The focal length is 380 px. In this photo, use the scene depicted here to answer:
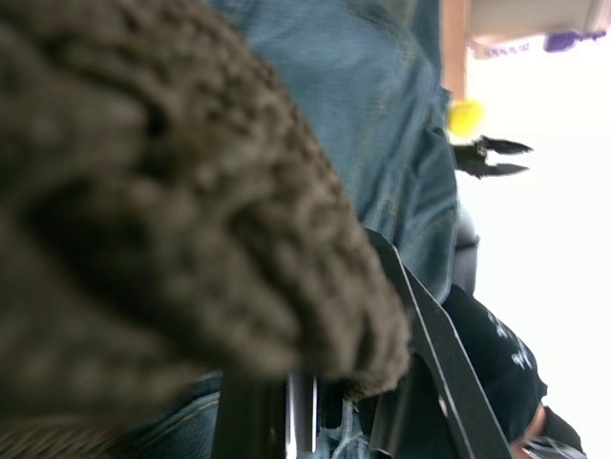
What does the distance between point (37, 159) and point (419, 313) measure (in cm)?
6.5

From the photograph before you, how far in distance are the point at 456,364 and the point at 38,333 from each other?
0.06 m

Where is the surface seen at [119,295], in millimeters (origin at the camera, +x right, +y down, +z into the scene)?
(-27, 10, 54)

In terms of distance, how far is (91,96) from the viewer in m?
0.06

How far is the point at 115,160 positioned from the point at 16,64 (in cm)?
1.7

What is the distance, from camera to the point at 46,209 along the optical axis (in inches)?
2.08

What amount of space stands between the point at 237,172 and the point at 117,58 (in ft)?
0.08

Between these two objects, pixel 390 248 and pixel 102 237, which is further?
pixel 390 248

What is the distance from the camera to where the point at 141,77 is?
0.191 feet

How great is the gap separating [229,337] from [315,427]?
25 millimetres

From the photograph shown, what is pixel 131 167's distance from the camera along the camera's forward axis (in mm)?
56

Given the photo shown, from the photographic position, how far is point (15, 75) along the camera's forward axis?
0.05 m

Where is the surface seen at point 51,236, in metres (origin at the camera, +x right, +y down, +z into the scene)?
(-0.036, 0.001, 0.053)

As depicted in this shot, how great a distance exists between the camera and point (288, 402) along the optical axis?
60mm

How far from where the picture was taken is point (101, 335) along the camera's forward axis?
55mm

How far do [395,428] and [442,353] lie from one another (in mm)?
15

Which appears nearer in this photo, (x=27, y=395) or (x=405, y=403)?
(x=27, y=395)

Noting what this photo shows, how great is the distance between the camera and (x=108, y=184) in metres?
0.06

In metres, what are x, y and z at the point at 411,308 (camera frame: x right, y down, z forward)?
(0.019, 0.014, 0.068)

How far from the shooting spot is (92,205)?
0.05 metres
